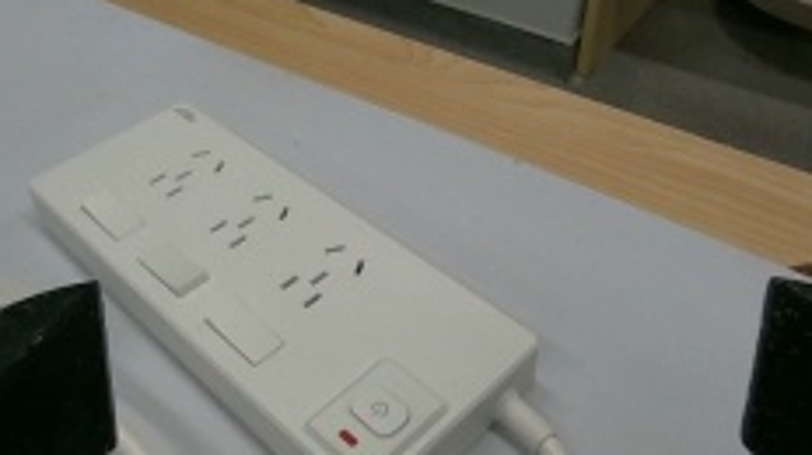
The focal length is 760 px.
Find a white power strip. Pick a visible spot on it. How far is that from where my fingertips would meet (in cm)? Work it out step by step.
Where the fingertips would meet: pixel (422, 309), depth ≈ 11.2 cm
White power strip: pixel (362, 362), depth ≈ 25.6 cm
Ahead = object depth − fingertip depth = 25.6 − 11.2 = 14.4 cm
Right of the fingertips ≈ -0.9 cm
Down from the fingertips ≈ 2.6 cm
Straight-line distance = √(ahead² + right² + down²) = √(14.4² + (-0.9)² + 2.6²) = 14.7 cm
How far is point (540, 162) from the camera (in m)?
0.40
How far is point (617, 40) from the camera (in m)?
1.60
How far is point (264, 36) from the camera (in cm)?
50.0
